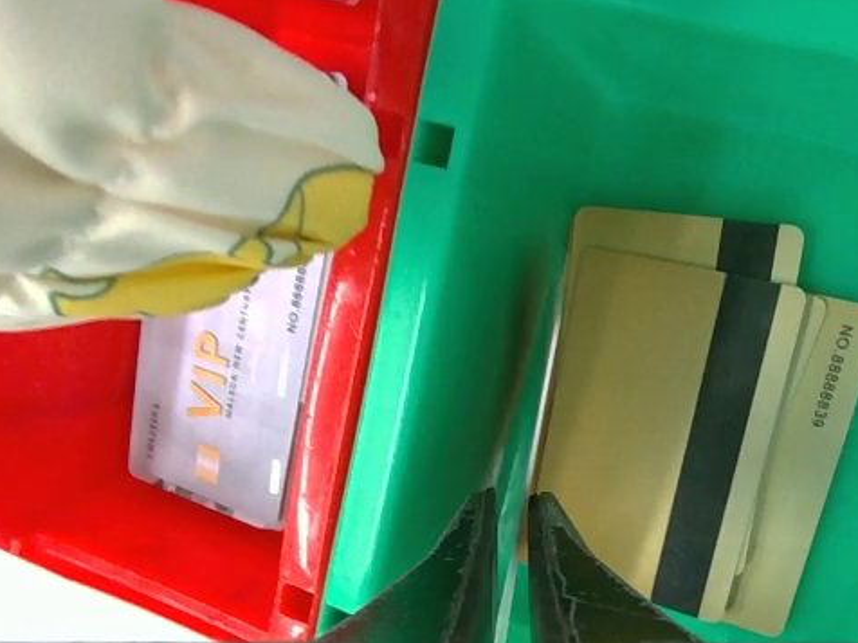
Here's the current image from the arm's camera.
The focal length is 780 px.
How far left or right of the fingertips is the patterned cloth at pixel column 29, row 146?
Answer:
Left 0.034 m.
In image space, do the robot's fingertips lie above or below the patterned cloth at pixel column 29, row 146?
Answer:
Below.
